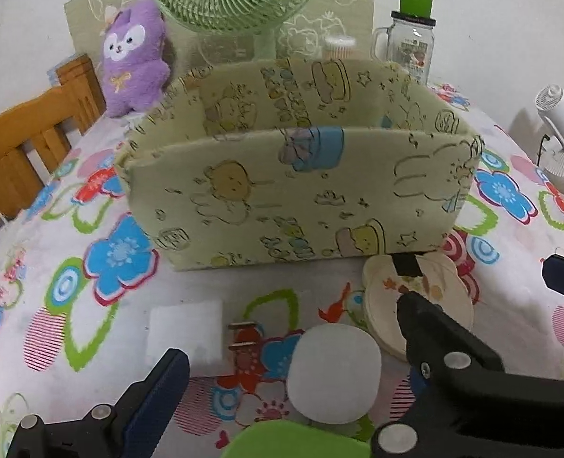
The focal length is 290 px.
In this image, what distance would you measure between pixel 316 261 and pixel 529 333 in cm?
16.7

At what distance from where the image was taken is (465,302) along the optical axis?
0.506 ft

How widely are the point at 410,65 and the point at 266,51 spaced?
22.5 centimetres

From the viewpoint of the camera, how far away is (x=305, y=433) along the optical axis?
0.380 feet

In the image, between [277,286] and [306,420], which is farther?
[277,286]

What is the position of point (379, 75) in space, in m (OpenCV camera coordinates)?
(0.085, -0.144, 0.230)

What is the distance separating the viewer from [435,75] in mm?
519

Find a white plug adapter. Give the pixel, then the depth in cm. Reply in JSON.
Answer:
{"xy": [189, 335], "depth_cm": 13.9}

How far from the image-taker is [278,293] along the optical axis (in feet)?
0.591

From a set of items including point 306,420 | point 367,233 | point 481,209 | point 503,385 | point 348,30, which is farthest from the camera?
point 348,30

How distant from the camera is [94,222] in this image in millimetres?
251

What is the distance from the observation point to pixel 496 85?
1.667 ft

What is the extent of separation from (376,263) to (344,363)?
0.073 meters

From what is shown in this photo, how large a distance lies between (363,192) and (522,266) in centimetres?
16.5

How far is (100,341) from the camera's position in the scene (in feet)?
0.538

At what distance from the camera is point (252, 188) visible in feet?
0.452

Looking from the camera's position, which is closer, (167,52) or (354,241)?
(354,241)

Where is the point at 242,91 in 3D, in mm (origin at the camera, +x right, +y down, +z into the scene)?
(-36, -125, 241)
